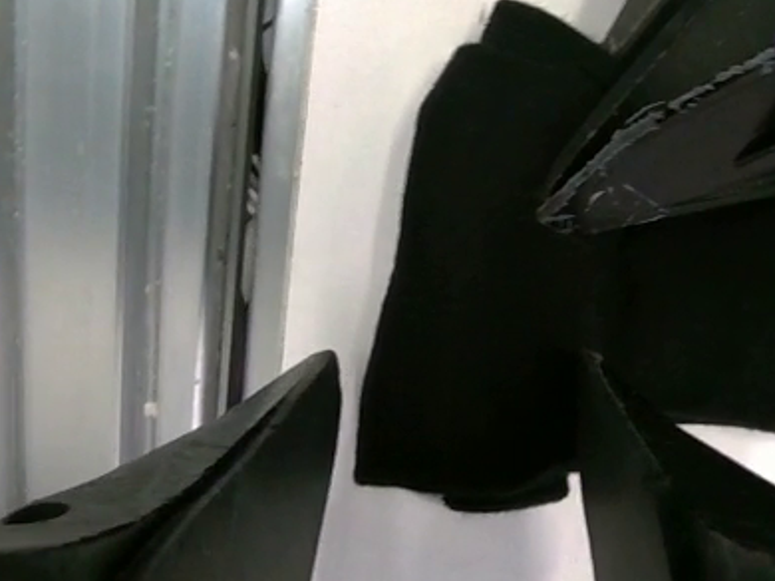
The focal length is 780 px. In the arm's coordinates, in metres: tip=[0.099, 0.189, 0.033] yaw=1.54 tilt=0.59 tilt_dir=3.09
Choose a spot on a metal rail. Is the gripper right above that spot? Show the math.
Metal rail: at (90, 160)
Going straight down, the gripper lands at: (456, 360)
Offset right in the image ≈ -0.076 m
Offset up in the image ≈ 0.038 m
Image right, in the arm's axes = (cos(yaw), sin(yaw)) = (cos(1.54), sin(1.54)) = (0.031, 1.000)
Image up, in the arm's axes = (-sin(yaw), cos(yaw)) = (-1.000, 0.031)
Move = offset right * image right + offset up * image up = -0.076 * (0.031, 1.000) + 0.038 * (-1.000, 0.031) = (-0.040, -0.075) m
Goal = tip + move = (0.099, 0.189) + (-0.040, -0.075) = (0.059, 0.114) m
Distance to move = sqrt((-0.040)^2 + (-0.075)^2) = 0.085 m
Lined up (within 0.02 m)? 0.085 >= 0.02, so no
